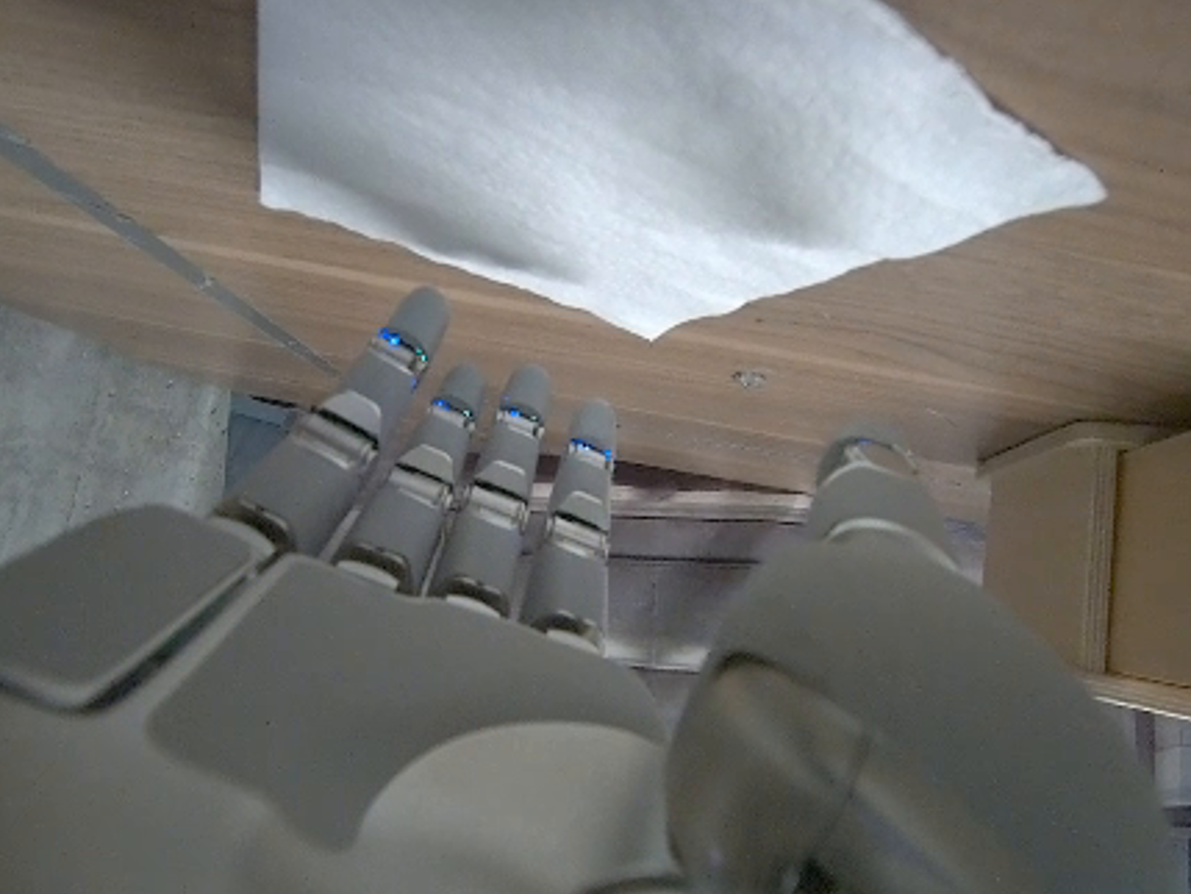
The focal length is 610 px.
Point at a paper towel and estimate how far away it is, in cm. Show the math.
Location: (642, 123)
Edge pixels: (262, 138), (1039, 138)
Span in the image = 1039 - 262 = 777 px
Real span ≈ 16.7 cm
Distance from the camera = focal length * real span / span in the image = 610 * 16.7 / 777 = 13.1 cm
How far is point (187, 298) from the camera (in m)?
0.34
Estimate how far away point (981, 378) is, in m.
0.24
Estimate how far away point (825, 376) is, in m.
0.27
